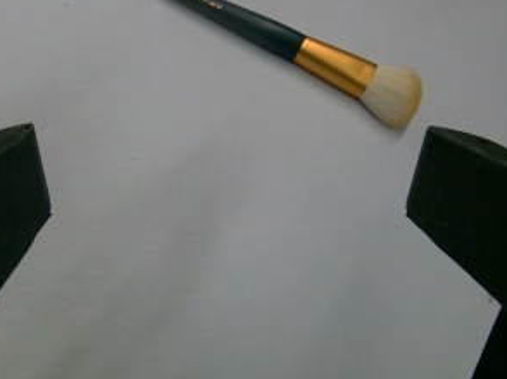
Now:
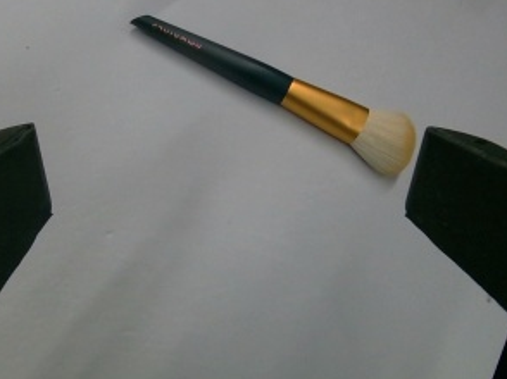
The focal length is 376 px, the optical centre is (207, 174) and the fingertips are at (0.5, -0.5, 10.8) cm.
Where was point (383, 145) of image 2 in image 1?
[390, 95]
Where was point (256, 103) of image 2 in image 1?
[272, 63]
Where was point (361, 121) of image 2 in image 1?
[369, 75]
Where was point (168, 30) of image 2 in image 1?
out of view
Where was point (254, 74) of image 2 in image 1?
[270, 33]
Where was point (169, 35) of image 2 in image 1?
out of view
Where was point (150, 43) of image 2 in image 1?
[176, 7]
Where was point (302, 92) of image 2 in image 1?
[314, 48]
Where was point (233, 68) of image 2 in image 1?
[251, 27]
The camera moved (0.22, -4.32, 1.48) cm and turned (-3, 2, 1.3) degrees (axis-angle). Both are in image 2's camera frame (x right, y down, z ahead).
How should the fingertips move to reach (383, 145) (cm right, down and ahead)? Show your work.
Match in image 1: (390, 95)
Lens distortion: small
With the camera's turn undone = (390, 95) rotated by (3, -2, -1.3) degrees = (374, 72)
Disparity in y = 72 − 145 = -73 px
Pixels from centre = 72 − 174 = -102 px
Depth = (focal length × move down − pixels from centre × move ahead) ÷ disparity = (376 × (-4.32) − (-102) × 1.48) ÷ (-73) = (-1624.32 − (-150.96)) ÷ (-73) = -1473.36 ÷ (-73) = 20.2 cm
Right of the camera = (x − centre x) × depth ÷ focal length = (383 − 207) × 20.2 ÷ 376 = 9.5 cm
Down from the camera = (y − centre y) × depth ÷ focal length = (145 − 174) × 20.2 ÷ 376 = -1.6 cm
From the fingertips = (right, down, depth) − fingertips = (9.5, -1.6, 20.2) − (0.5, -0.5, 10.8) = (9.0, -1.1, 9.4) cm
Would closing now pinch that exact spot? no
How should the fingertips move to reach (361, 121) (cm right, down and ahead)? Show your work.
Match in image 1: (369, 75)
Lens distortion: small
With the camera's turn undone = (369, 75) rotated by (3, -2, -1.3) degrees = (354, 52)
Disparity in y = 52 − 121 = -69 px
Pixels from centre = 52 − 174 = -122 px
Depth = (focal length × move down − pixels from centre × move ahead) ÷ disparity = (376 × (-4.32) − (-122) × 1.48) ÷ (-69) = (-1624.32 − (-180.56)) ÷ (-69) = -1443.76 ÷ (-69) = 20.9 cm
Right of the camera = (x − centre x) × depth ÷ focal length = (361 − 207) × 20.9 ÷ 376 = 8.6 cm
Down from the camera = (y − centre y) × depth ÷ focal length = (121 − 174) × 20.9 ÷ 376 = -2.9 cm
From the fingertips = (right, down, depth) − fingertips = (8.6, -2.9, 20.9) − (0.5, -0.5, 10.8) = (8.1, -2.4, 10.1) cm
Would closing now pinch that exact spot? no
